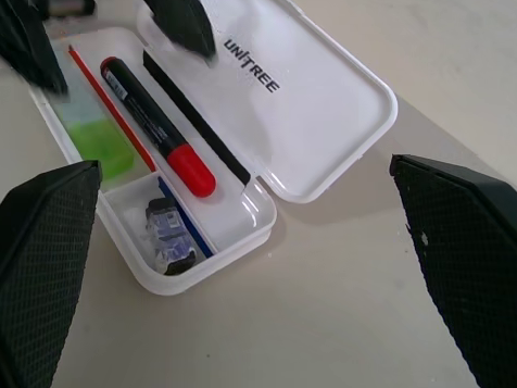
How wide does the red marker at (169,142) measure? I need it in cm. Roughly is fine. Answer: Best guess: 2cm.
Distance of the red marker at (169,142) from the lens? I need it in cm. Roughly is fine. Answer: Depth: 26cm.
